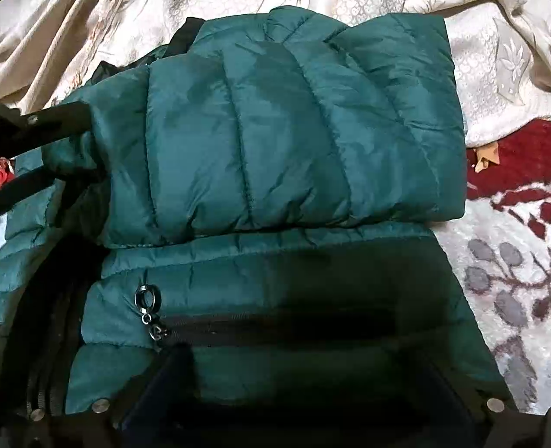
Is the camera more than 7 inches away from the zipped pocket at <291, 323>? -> No
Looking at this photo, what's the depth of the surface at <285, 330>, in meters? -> 0.098 meters
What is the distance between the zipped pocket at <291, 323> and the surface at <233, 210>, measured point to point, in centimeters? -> 5.8 centimeters
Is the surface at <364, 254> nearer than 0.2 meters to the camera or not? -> Yes
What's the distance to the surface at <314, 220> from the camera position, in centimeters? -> 13.0 centimeters
